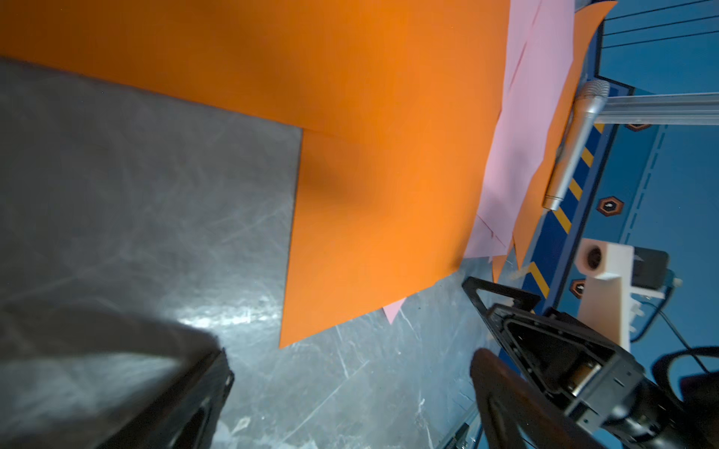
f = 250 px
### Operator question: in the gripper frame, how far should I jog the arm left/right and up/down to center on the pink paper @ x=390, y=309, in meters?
Right 0.028 meters, then down 0.047 meters.

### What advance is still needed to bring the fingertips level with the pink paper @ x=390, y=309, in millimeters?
72 millimeters.

